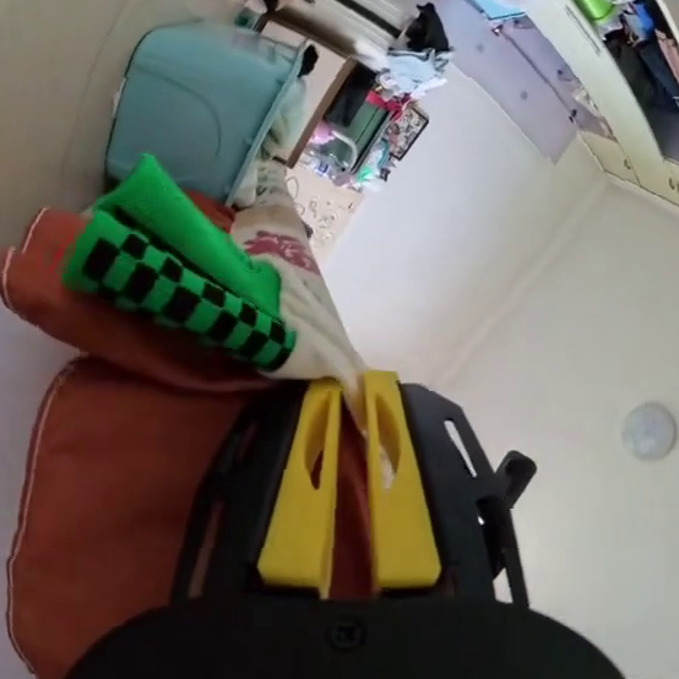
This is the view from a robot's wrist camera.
What's the distance from my viewpoint to the spot at pixel [565, 213], in m? Leave out the unit. Answer: 2.61
Please tell me the depth of the spot at pixel [565, 101] as seen from the camera. I need it in m. Leave out the unit. Answer: 2.00
Distance, the spot at pixel [527, 162] to the spot at pixel [565, 101], in m? Leave out the unit. Answer: 0.66
Need the farther of the spot at pixel [359, 87] and the spot at pixel [527, 162] from the camera. Answer: spot at pixel [527, 162]
